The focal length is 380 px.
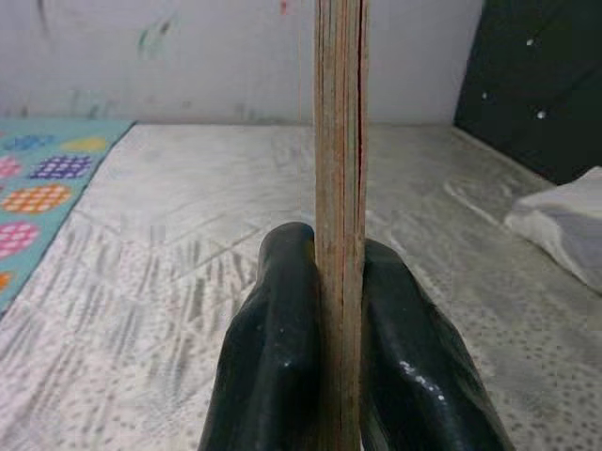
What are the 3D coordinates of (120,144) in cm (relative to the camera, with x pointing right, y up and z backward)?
(-55.4, 24.2, -115.9)

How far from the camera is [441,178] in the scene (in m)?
1.085

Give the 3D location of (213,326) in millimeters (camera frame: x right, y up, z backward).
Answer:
(-129, -153, -556)

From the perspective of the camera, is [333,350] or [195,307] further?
[195,307]

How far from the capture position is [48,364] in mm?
488

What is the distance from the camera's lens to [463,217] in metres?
0.898

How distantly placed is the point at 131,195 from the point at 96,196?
0.077 meters

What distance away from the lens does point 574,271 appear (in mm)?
713

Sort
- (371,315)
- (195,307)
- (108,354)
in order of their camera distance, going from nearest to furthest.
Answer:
(371,315), (108,354), (195,307)

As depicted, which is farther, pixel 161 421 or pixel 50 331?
pixel 50 331

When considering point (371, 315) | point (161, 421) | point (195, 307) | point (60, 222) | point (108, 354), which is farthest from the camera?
point (60, 222)

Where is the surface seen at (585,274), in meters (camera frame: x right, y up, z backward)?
(0.521, -0.095, -0.687)

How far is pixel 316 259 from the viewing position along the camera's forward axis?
7.4 cm

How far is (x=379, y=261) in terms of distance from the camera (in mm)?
74

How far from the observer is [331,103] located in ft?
0.234

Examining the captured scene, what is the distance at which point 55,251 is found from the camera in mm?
694

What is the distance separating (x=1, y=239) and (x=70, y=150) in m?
0.443

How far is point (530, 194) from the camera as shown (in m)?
1.029

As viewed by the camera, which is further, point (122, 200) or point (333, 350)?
point (122, 200)

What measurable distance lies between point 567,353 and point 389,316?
2.116 feet

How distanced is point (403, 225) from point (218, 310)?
45.7 centimetres

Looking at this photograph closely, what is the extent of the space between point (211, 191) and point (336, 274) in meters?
0.889

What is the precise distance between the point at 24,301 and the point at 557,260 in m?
0.952
